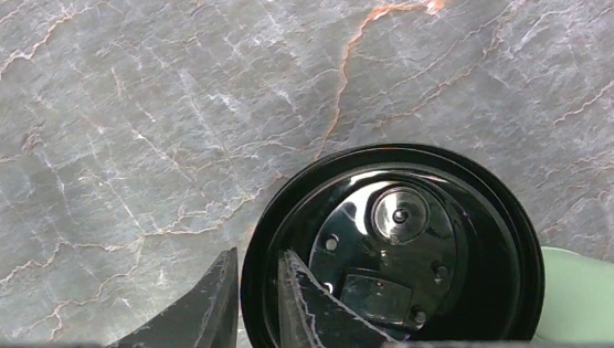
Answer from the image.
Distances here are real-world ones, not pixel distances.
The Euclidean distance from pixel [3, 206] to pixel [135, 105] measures 0.078 meters.
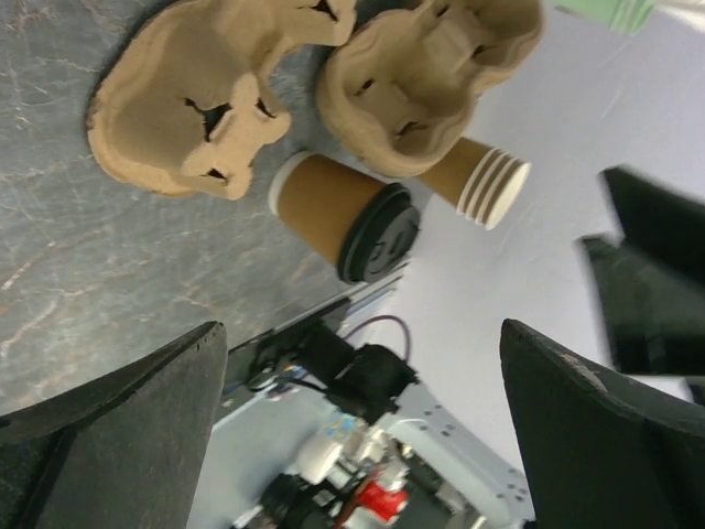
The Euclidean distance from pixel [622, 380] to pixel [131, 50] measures 0.238 meters.
